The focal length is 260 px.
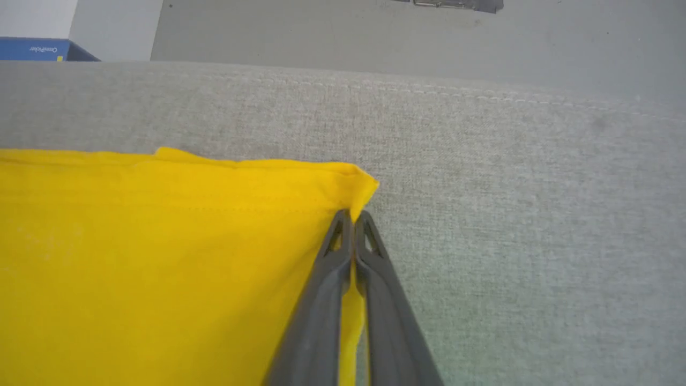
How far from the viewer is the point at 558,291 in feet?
0.39

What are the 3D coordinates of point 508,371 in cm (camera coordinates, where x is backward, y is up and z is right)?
(-11.3, -7.9, 7.2)

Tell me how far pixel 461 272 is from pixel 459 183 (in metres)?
0.04

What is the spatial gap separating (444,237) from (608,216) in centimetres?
8.7

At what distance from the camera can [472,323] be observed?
4.58 inches

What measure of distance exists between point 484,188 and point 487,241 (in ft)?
0.09

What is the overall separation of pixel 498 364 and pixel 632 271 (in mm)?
81

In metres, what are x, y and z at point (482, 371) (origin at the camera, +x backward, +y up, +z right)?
(-0.113, -0.078, 0.060)

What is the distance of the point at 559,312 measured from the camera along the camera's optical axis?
0.12m

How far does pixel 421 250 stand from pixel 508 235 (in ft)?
0.14

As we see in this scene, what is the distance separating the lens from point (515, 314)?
0.12 metres

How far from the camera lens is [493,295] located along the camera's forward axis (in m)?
0.12

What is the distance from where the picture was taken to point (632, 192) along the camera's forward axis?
0.13 metres

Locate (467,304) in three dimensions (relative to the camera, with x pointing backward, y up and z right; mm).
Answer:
(-118, -50, 55)

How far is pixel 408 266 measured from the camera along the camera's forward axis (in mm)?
122

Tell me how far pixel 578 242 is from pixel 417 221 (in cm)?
8.3

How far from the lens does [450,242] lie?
4.79 inches

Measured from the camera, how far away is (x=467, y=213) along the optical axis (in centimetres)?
11.7
